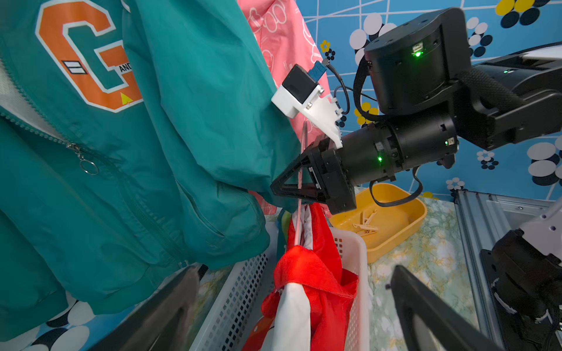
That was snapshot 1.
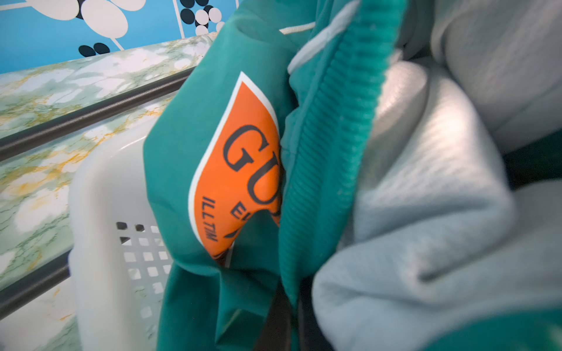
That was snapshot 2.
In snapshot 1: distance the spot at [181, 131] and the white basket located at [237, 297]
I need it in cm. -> 34.7 cm
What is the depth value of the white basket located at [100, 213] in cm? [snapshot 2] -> 11.8 cm
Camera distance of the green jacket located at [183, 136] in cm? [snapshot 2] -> 8.8 cm
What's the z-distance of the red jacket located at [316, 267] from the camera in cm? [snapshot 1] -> 21.5 cm
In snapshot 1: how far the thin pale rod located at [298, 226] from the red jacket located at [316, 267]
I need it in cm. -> 6.7 cm
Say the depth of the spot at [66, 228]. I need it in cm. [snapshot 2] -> 19.8 cm
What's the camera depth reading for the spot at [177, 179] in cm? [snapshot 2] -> 8.6 cm
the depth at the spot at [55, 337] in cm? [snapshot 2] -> 16.0 cm
